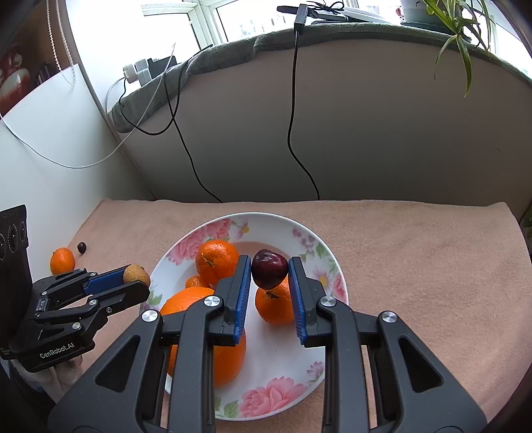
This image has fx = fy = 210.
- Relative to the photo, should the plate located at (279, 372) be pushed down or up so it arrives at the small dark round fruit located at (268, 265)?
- Up.
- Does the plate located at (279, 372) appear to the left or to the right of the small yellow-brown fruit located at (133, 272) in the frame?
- Right.
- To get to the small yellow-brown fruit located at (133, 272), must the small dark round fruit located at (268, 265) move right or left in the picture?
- Left.
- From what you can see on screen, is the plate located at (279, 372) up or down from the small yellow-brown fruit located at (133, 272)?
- Down.
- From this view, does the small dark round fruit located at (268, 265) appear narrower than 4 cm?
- Yep.
